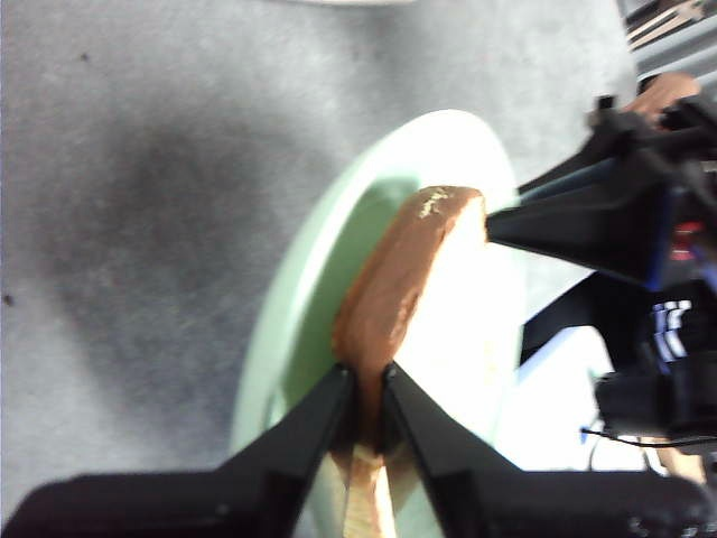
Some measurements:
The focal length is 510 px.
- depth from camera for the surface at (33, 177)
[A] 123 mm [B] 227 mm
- B
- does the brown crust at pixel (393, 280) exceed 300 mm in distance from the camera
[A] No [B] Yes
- A
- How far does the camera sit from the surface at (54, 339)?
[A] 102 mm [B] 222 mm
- B
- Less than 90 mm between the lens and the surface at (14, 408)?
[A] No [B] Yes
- A
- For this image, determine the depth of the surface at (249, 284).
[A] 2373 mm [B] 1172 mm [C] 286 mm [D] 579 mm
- C
